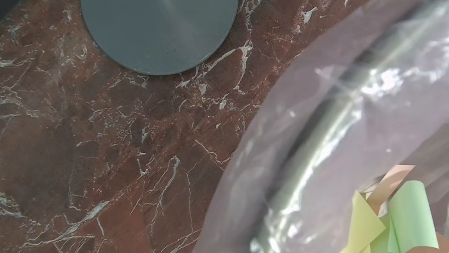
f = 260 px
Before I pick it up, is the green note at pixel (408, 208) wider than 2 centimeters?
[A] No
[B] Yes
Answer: [B]
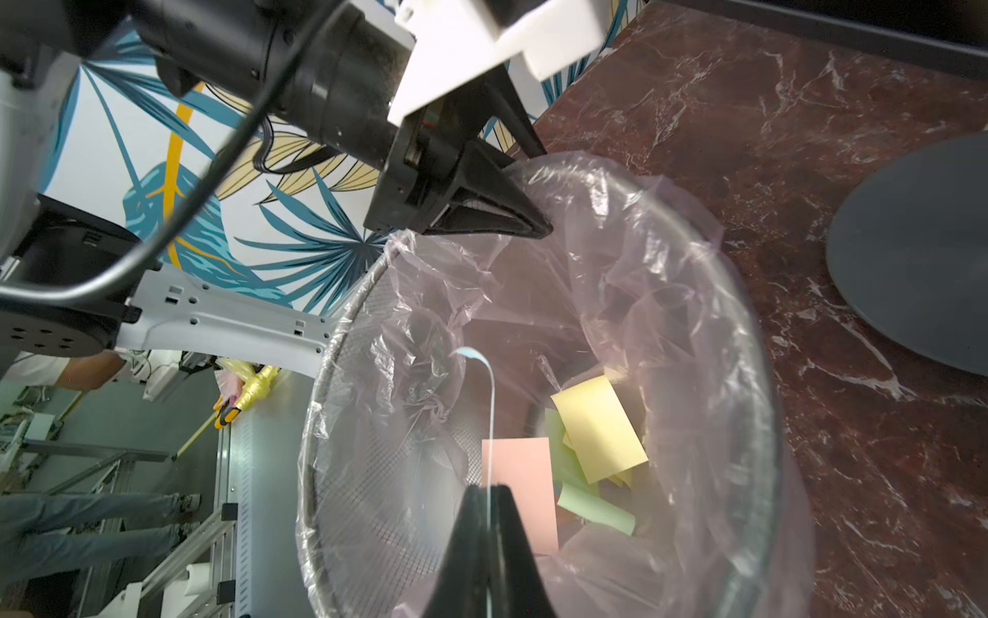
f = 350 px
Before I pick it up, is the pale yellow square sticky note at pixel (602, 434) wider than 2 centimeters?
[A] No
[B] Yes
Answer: [B]
